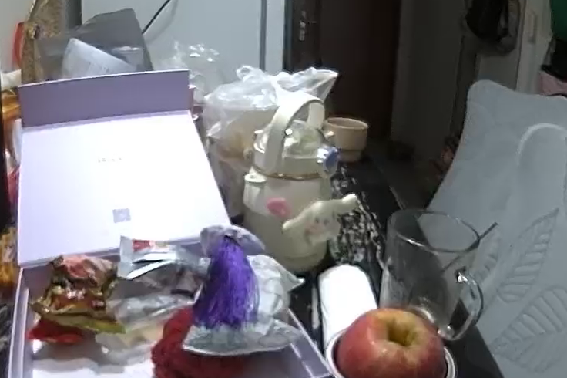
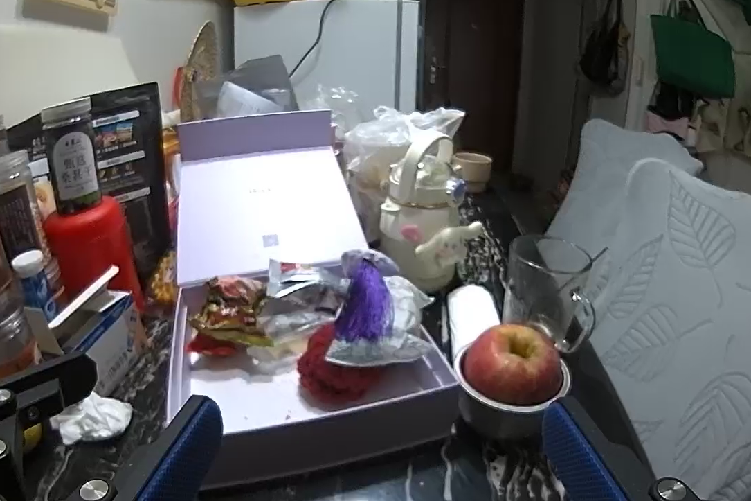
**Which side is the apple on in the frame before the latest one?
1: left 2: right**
2: right

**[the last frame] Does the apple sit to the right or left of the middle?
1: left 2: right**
2: right

